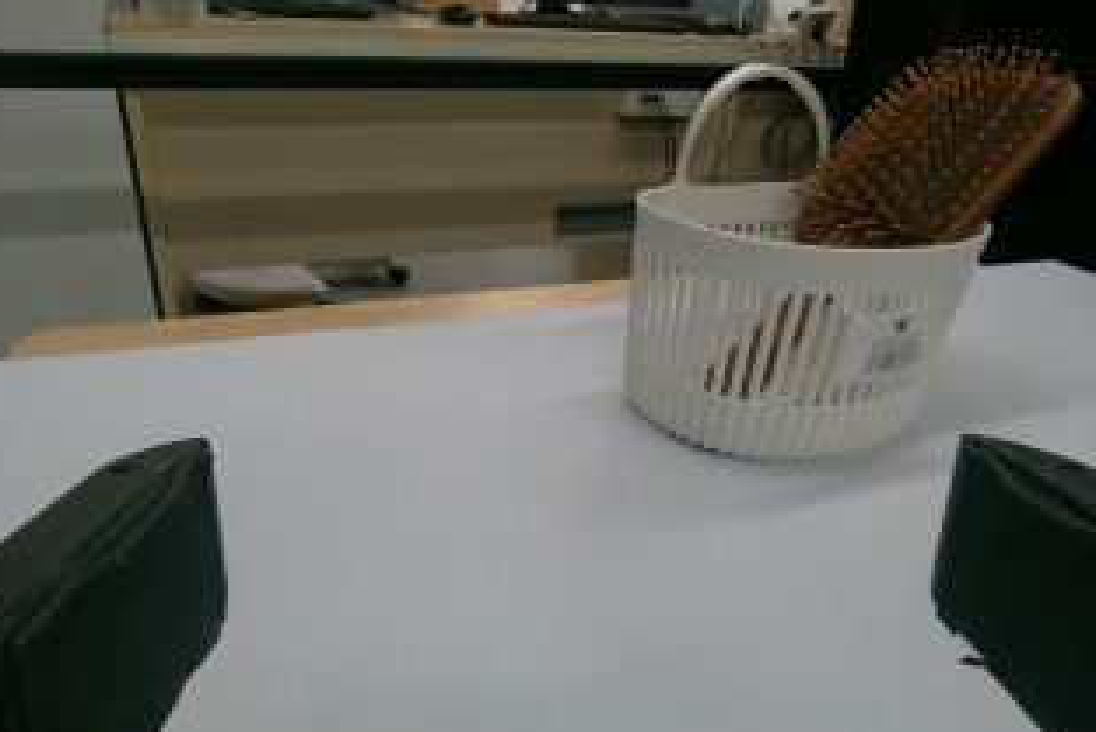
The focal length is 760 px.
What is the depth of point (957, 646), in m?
0.25
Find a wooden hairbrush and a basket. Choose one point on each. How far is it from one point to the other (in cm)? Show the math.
Wooden hairbrush: at (922, 166), depth ≈ 34.7 cm
Basket: at (786, 330), depth ≈ 30.6 cm
Offset across the image ≈ 11.3 cm
Depth offset = 34.7 - 30.6 = 4.1 cm
Straight-line distance = √(offset across the image² + depth offset²) = √(11.3² + 4.1²) = 12.0 cm
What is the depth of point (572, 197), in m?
1.63
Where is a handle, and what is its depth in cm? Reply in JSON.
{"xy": [754, 71], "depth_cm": 35.6}
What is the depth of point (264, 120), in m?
1.33
